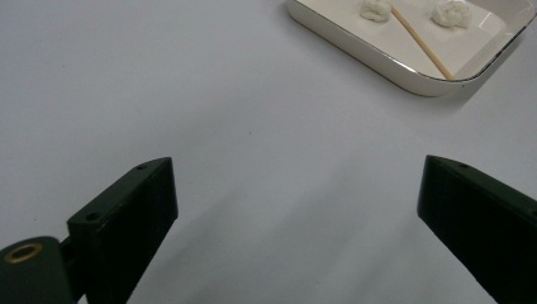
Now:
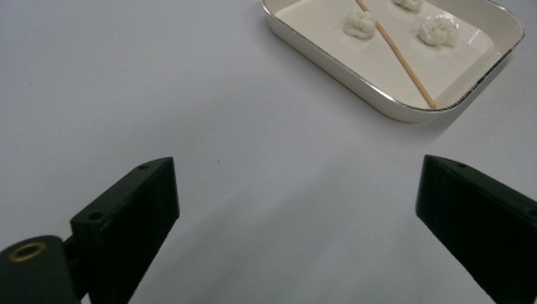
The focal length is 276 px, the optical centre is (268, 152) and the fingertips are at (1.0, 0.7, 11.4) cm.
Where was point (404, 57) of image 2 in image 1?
[420, 37]
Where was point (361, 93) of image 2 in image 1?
[382, 69]
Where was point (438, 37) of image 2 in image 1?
[453, 18]
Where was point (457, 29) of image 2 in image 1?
[470, 11]
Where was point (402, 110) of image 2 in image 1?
[424, 83]
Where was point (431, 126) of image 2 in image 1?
[450, 100]
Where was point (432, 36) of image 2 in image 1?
[446, 17]
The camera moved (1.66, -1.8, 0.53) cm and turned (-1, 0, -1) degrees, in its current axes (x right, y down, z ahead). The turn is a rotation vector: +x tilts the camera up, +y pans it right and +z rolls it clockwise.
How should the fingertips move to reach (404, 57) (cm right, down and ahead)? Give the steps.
In image 1: (420, 37)
Lens distortion: small
Corrected for the turn = (420, 37) rotated by (1, 0, 1) degrees = (423, 34)
Shift in y = 34 - 57 = -23 px
Pixels from centre = 34 - 152 = -118 px
Depth = (focal length · move down - pixels from centre · move ahead) / shift = (276 · (-1.8) - (-118) · 0.53) / (-23) = (-496.8 - (-62.54)) / (-23) = -434.26 / (-23) = 18.9 cm
Right of the camera = (x - centre x) · depth / focal length = (404 - 268) · 18.9 / 276 = 9.3 cm
Down from the camera = (y - centre y) · depth / focal length = (57 - 152) · 18.9 / 276 = -6.5 cm
From the fingertips = (right, down, depth) - fingertips = (9.3, -6.5, 18.9) - (1.0, 0.7, 11.4) = (8.3, -7.2, 7.5) cm
Would closing now pinch that exact spot? no
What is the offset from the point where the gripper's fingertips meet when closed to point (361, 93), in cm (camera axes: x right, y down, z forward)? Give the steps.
In image 1: (382, 69)
Lens distortion: small
Corrected for the turn = (382, 69) rotated by (1, 0, 1) degrees = (384, 66)
Shift in y = 66 - 93 = -27 px
Pixels from centre = 66 - 152 = -86 px
Depth = (focal length · move down - pixels from centre · move ahead) / shift = (276 · (-1.8) - (-86) · 0.53) / (-27) = (-496.8 - (-45.58)) / (-27) = -451.22 / (-27) = 16.7 cm
Right of the camera = (x - centre x) · depth / focal length = (361 - 268) · 16.7 / 276 = 5.6 cm
Down from the camera = (y - centre y) · depth / focal length = (93 - 152) · 16.7 / 276 = -3.6 cm
From the fingertips = (right, down, depth) - fingertips = (5.6, -3.6, 16.7) - (1.0, 0.7, 11.4) = (4.6, -4.3, 5.3) cm
Would closing now pinch that exact spot? no
